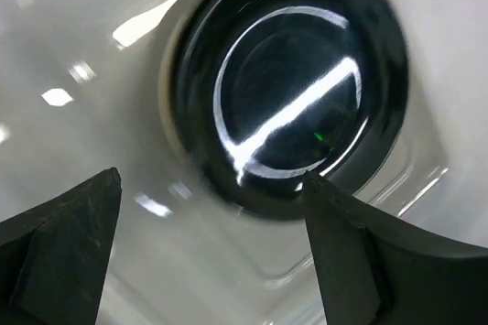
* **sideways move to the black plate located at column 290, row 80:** 4.3 cm to the right
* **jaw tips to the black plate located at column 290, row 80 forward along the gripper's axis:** 7.6 cm
